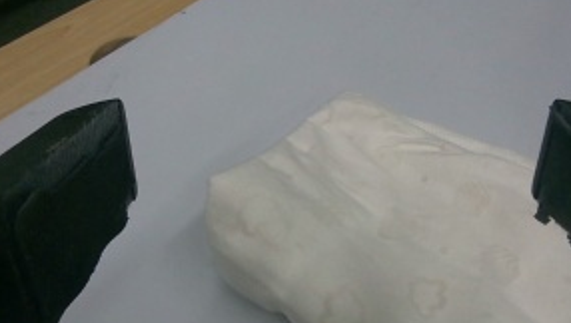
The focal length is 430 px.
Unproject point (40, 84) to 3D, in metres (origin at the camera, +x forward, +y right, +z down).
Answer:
(0.299, -0.166, -0.053)

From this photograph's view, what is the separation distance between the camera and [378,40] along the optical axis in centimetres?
28.8

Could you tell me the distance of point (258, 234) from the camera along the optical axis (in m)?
0.158

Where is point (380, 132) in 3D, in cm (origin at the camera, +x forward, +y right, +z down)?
(21.9, 4.9, -1.5)

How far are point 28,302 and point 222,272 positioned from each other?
0.115 m

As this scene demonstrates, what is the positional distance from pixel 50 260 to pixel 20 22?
170.9 centimetres

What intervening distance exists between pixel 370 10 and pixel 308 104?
106 mm

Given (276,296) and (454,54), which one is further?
(454,54)

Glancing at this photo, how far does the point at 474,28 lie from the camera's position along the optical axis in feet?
0.956

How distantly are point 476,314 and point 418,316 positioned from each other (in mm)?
21

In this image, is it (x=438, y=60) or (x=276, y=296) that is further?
(x=438, y=60)

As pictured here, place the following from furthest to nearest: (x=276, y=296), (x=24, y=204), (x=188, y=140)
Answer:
(x=188, y=140)
(x=276, y=296)
(x=24, y=204)

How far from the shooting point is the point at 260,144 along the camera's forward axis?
0.782 ft

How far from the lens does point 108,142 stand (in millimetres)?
83

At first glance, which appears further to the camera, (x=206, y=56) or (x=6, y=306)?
(x=206, y=56)

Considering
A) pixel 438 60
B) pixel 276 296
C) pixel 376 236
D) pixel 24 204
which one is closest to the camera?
pixel 24 204

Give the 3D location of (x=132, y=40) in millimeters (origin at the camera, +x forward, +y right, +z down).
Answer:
(296, -104, -83)

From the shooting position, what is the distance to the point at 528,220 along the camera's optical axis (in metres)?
0.178

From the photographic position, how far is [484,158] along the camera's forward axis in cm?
20.0

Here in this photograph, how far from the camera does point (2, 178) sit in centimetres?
6.3

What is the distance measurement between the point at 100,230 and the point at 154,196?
5.65 inches

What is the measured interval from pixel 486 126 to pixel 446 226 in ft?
0.285

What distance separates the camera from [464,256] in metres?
0.170
